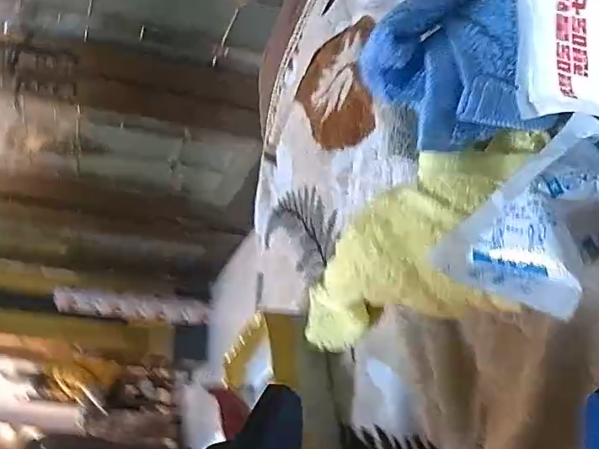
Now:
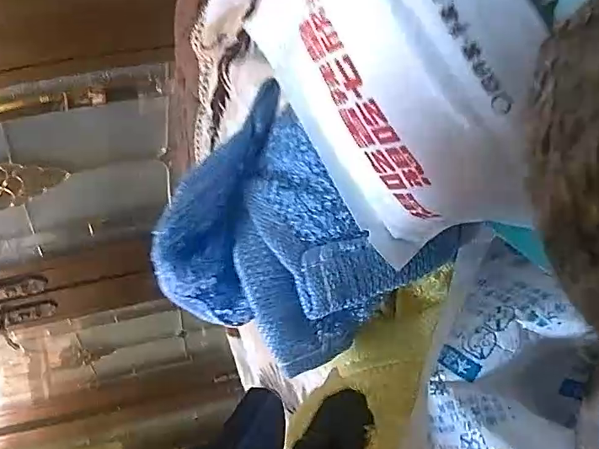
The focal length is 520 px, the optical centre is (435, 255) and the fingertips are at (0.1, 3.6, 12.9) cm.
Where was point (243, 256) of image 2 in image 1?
[432, 59]
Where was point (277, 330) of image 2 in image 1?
[434, 114]
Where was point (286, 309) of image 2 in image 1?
[446, 104]
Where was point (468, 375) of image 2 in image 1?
[553, 193]
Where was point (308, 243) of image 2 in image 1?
[482, 72]
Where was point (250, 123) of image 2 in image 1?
out of view
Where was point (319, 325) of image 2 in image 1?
[458, 125]
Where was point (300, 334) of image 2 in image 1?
[445, 124]
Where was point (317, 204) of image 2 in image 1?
[499, 52]
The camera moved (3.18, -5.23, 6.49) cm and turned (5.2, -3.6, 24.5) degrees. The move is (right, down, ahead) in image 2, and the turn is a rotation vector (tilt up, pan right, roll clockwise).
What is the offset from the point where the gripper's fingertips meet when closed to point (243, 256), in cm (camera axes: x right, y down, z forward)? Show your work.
In image 1: (432, 59)
Lens distortion: small
Without the rotation = (432, 59) rotated by (-5.2, 3.6, -24.5) degrees = (395, 122)
Shift in x = 395 − 243 = 152 px
Pixels from centre = 395 − 435 = -40 px
Depth = (focal length × move right − pixels from centre × move ahead) ÷ shift = (520 × 3.18 − (-40) × 6.49) ÷ 152 = (1653.6 − (-259.6)) ÷ 152 = 1913.2 ÷ 152 = 12.6 cm
Right of the camera ≈ -4.9 cm
Down from the camera ≈ 0.0 cm
Offset = (right, down, depth) − fingertips = (-4.9, 0.0, 12.6) − (0.1, 3.6, 12.9) = (-5.0, -3.6, -0.3) cm
Would closing now pinch that exact spot? no
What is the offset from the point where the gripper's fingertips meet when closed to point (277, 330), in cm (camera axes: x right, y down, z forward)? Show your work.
In image 1: (434, 114)
Lens distortion: small
Without the rotation = (434, 114) rotated by (-5.2, 3.6, -24.5) degrees = (418, 168)
Shift in y = 168 − 330 = -162 px
Pixels from centre = 168 − 255 = -87 px
Depth = (focal length × move down − pixels from centre × move ahead) ÷ shift = (520 × (-5.23) − (-87) × 6.49) ÷ (-162) = (-2719.6 − (-564.63)) ÷ (-162) = -2154.97 ÷ (-162) = 13.3 cm
Right of the camera ≈ -4.2 cm
Down from the camera ≈ 2.0 cm
Offset = (right, down, depth) − fingertips = (-4.2, 2.0, 13.3) − (0.1, 3.6, 12.9) = (-4.3, -1.6, 0.4) cm
Would closing now pinch that exact spot? maybe
